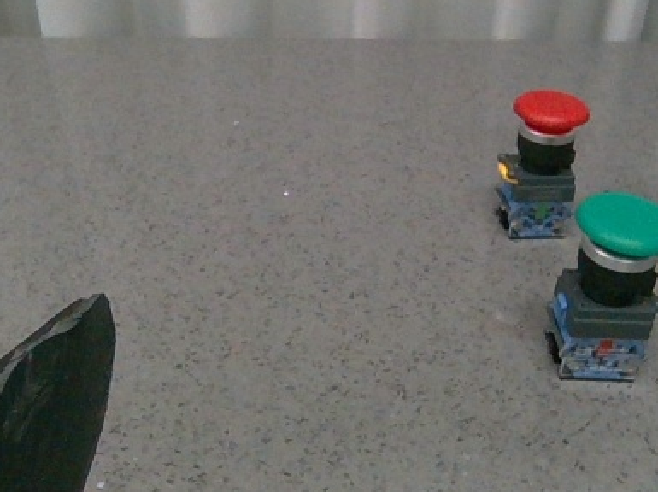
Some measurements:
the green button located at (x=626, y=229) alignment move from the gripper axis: 10 cm right, 8 cm down.
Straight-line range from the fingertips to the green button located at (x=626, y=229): 18 cm.
